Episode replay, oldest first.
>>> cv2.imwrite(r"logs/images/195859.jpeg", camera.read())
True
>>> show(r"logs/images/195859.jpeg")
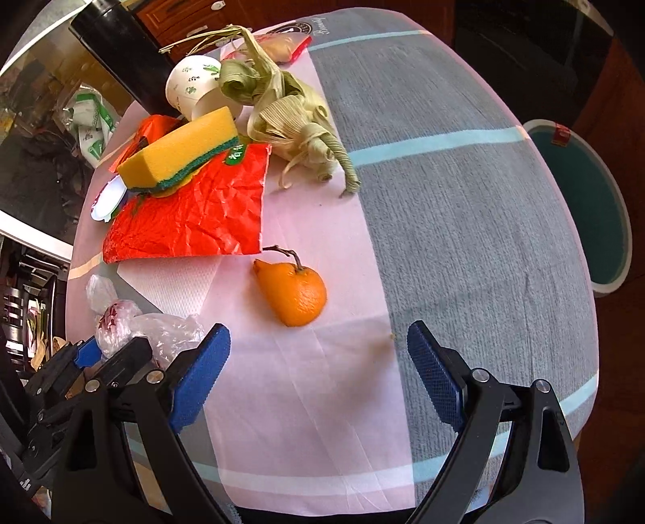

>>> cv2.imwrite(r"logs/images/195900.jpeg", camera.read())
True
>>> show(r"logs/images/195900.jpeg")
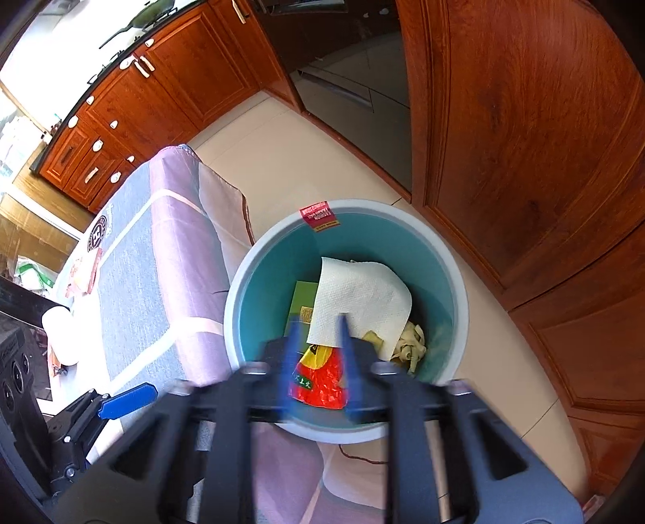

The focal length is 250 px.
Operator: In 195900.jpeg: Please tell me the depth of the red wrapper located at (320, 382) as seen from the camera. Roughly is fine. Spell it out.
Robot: Two hundred fifty-nine millimetres
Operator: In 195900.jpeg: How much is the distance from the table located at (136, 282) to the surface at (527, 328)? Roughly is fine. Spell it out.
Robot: Six hundred ninety-three millimetres
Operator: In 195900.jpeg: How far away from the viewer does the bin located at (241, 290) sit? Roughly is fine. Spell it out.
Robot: Two hundred fifty-six millimetres
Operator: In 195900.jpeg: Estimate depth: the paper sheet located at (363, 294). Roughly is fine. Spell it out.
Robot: Two hundred ninety-eight millimetres
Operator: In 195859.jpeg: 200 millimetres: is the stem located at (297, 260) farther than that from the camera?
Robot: No
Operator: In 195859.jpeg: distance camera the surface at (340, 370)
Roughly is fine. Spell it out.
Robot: One hundred twenty-seven millimetres
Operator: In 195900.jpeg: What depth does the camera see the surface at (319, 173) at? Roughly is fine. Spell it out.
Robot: Eight hundred forty-five millimetres
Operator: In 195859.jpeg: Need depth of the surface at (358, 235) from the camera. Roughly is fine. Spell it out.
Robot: One hundred forty-six millimetres
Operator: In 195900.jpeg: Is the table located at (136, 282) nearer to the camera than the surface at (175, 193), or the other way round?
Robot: The table located at (136, 282)
